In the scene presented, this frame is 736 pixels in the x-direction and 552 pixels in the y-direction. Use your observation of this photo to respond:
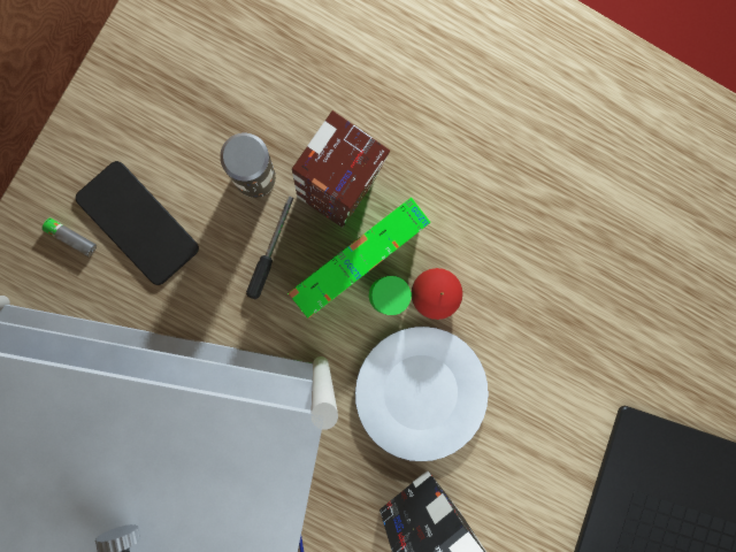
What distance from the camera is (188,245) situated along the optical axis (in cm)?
83.8

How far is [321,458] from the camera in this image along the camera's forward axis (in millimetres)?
852

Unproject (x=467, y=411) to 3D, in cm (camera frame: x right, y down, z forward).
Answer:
(12.9, 17.5, 85.8)

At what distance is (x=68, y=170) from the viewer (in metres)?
0.837

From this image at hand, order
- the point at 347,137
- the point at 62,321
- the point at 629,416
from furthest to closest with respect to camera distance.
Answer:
1. the point at 629,416
2. the point at 62,321
3. the point at 347,137

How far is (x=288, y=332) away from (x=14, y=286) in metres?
0.345

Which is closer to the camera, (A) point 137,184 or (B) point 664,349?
(A) point 137,184

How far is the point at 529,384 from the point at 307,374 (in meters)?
0.293

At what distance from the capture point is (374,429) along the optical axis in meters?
0.844

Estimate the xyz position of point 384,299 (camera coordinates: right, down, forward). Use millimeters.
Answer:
(21, 29, 816)

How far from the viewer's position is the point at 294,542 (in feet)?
1.593

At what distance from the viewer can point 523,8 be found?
890mm

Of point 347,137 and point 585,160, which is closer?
point 347,137

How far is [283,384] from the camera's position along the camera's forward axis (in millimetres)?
663

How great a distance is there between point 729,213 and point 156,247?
0.765m

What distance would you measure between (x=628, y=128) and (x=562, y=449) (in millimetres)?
440

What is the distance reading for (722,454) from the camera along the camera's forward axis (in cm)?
88.2

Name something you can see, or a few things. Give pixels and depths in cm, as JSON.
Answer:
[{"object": "battery", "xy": [69, 237], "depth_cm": 81.7}, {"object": "phone", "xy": [137, 222], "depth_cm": 83.4}, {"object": "can", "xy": [248, 165], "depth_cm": 72.2}, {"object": "plate", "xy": [421, 393], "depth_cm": 86.0}]
